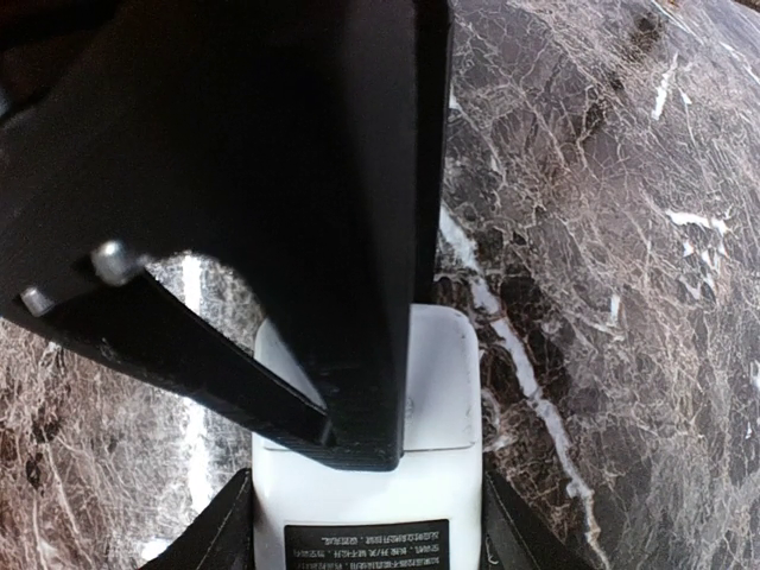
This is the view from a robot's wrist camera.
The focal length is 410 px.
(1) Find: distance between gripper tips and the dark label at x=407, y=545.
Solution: 1.9 cm.
